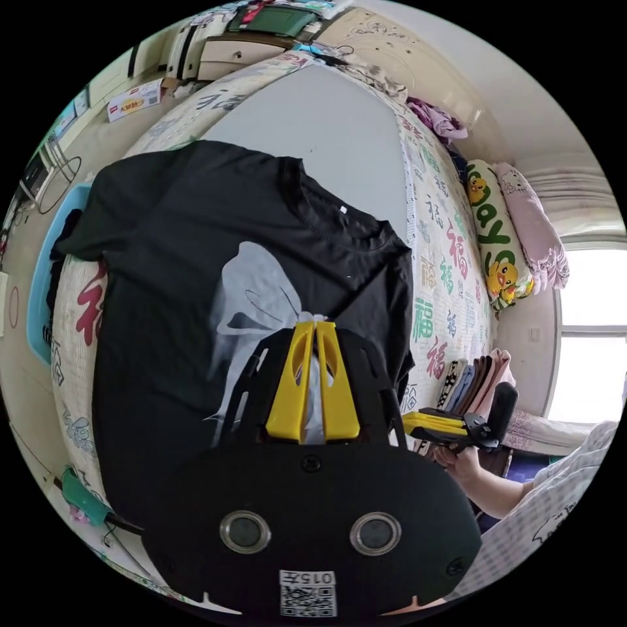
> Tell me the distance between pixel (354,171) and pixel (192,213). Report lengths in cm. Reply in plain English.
The direct distance between pixel (354,171) and pixel (192,213) works out to 32.2 cm.
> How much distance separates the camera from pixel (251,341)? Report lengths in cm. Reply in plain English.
Pixel (251,341) is at a depth of 21.0 cm.
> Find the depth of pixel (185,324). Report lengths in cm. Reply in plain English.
Pixel (185,324) is at a depth of 17.4 cm.
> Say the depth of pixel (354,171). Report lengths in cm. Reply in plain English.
The distance between the camera and pixel (354,171) comes out to 30.5 cm.
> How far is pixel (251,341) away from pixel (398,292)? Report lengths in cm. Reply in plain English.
The straight-line distance between pixel (251,341) and pixel (398,292) is 27.0 cm.
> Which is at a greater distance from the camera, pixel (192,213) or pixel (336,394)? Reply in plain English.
Given pixel (192,213) and pixel (336,394), the farther one from the lens is pixel (192,213).
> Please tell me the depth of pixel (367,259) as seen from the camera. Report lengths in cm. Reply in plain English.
From the viewpoint of this photo, pixel (367,259) is 29.8 cm away.
